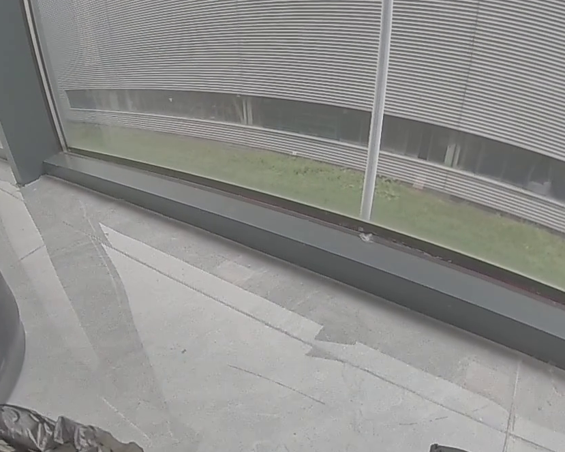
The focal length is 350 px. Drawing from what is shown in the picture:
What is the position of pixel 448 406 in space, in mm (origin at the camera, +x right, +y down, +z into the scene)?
(186, 191, 335)

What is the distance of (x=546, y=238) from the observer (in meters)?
0.397

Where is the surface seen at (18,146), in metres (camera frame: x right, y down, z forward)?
(-0.700, -0.236, 0.796)

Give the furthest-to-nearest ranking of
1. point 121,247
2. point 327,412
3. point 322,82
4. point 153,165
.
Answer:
point 153,165, point 121,247, point 322,82, point 327,412

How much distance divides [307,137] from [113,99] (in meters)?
0.457

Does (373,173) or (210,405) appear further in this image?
(373,173)

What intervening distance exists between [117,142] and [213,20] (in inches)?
15.66

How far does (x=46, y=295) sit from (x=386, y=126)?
0.560 m

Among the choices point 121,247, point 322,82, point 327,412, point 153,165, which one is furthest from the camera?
point 153,165

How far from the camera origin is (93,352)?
391 mm

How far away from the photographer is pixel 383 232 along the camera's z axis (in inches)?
20.47

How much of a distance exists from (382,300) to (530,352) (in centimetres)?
20.9

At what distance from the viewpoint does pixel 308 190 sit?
56.4 centimetres

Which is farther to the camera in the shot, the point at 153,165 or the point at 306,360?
the point at 153,165

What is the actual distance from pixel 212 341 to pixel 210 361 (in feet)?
0.102

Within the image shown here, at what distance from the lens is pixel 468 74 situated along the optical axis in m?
0.369

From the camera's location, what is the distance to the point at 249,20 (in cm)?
47.2

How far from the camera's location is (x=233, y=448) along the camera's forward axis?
11.82 inches

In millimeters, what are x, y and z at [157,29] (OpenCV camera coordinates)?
(-210, -346, 558)

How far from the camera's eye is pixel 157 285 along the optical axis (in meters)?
0.498

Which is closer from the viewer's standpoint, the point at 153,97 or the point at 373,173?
the point at 373,173

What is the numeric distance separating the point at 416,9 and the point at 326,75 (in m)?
0.142

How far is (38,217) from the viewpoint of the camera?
68.2 centimetres
